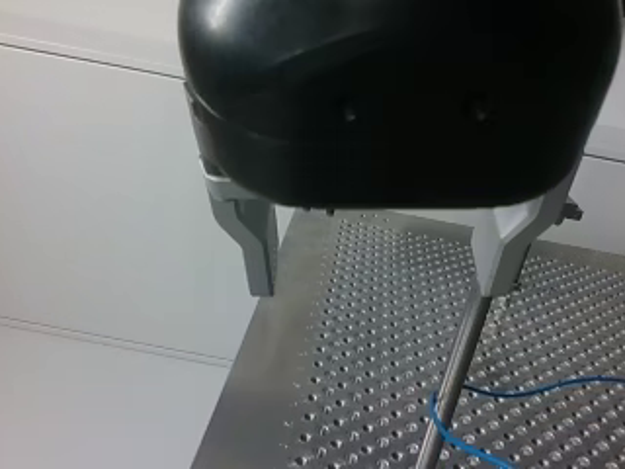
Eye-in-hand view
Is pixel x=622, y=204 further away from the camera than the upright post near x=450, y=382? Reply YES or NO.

YES

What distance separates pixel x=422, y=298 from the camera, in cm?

Roughly 57.4 cm

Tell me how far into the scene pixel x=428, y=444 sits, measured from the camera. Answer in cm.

Roughly 32.5 cm

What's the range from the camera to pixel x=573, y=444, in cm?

Roughly 41.1 cm

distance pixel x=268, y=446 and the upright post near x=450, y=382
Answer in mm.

Roughly 128 mm

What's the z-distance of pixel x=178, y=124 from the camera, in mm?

Roughly 1255 mm

